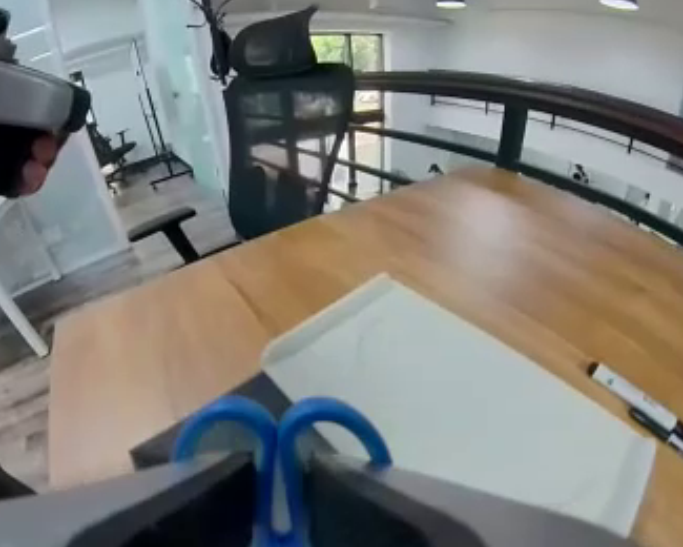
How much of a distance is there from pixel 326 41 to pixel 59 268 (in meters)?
5.367

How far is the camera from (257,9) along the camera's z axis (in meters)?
3.655

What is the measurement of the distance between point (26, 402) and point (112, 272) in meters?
1.116

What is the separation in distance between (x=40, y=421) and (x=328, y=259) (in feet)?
4.931

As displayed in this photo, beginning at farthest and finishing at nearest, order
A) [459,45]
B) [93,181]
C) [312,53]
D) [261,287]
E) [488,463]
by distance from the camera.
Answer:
[459,45] > [93,181] > [312,53] > [261,287] > [488,463]

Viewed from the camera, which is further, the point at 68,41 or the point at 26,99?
the point at 68,41

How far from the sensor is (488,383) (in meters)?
0.201

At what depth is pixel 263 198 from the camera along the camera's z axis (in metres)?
0.956

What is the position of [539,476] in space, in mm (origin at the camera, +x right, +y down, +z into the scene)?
(116, 110, 148)

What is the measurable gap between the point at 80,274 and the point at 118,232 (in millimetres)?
432

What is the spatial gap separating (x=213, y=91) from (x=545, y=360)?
7.097ft

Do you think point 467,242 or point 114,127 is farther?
point 114,127

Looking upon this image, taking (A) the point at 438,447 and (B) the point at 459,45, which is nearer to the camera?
(A) the point at 438,447

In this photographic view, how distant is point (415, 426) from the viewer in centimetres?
18.0

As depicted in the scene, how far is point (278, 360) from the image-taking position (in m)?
0.224

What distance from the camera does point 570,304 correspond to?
1.230ft

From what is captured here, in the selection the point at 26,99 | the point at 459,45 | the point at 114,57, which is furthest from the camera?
the point at 459,45

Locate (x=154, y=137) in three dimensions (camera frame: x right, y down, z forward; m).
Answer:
(-2.506, -1.936, 3.738)

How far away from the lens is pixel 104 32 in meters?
2.540

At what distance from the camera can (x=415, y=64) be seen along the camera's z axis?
18.241ft

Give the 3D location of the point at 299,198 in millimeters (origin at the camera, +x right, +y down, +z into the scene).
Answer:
(-113, -207, 857)

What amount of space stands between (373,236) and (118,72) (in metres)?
4.605

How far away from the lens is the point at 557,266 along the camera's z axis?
44.3cm
